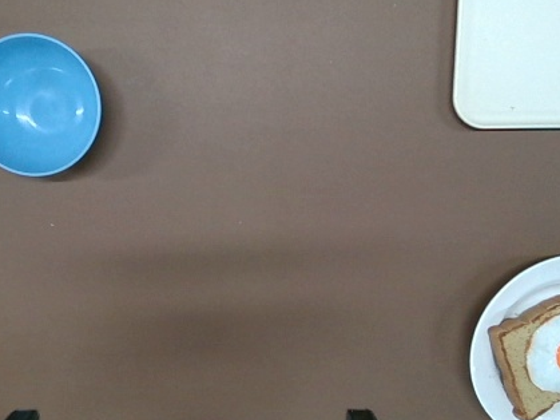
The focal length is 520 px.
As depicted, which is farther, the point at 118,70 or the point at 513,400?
the point at 513,400

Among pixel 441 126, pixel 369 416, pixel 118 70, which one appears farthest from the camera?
pixel 441 126

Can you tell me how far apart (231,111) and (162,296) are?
0.712ft

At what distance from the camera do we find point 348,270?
22.97 inches

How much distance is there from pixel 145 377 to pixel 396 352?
29.0 centimetres

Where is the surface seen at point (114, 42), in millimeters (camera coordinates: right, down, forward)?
(-173, -175, 529)

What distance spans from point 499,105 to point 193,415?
0.481 metres

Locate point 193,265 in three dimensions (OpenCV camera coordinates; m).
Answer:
(-0.097, 0.062, 0.567)

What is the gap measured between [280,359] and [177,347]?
4.66 inches

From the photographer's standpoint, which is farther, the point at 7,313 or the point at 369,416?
the point at 7,313

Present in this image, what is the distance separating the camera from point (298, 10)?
0.542 metres

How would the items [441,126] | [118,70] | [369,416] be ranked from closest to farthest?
1. [369,416]
2. [118,70]
3. [441,126]

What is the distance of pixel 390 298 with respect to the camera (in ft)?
1.942

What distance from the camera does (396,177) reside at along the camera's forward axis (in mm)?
574

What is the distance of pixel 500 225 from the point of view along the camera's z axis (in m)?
0.591

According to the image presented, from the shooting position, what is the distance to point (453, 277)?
595mm

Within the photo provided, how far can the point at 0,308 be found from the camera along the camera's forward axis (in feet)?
1.819

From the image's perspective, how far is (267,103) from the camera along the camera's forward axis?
0.552 meters

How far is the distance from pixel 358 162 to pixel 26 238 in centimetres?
37.4

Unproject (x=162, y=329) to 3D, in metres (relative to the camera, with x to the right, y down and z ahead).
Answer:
(-0.134, 0.136, 0.574)

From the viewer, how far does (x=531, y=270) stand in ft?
1.894

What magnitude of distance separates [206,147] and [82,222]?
16.0 cm

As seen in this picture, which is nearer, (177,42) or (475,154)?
(177,42)
